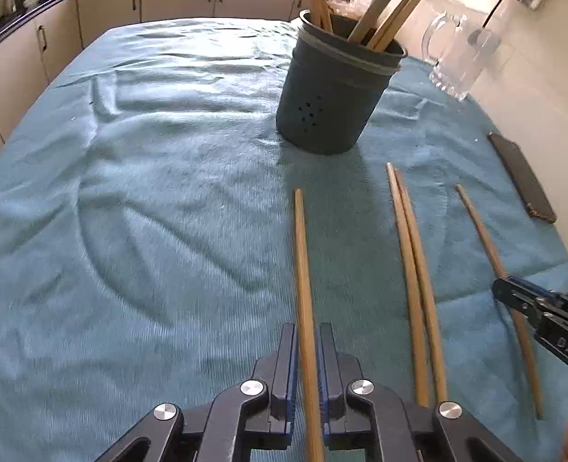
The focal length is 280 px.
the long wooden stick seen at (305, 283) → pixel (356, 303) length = 3 centimetres
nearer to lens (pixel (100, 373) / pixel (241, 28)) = pixel (100, 373)
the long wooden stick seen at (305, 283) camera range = 16 centimetres
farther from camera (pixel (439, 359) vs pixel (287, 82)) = pixel (287, 82)
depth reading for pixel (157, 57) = 28 centimetres
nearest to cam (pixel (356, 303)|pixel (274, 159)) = pixel (356, 303)
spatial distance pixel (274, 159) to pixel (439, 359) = 18 centimetres
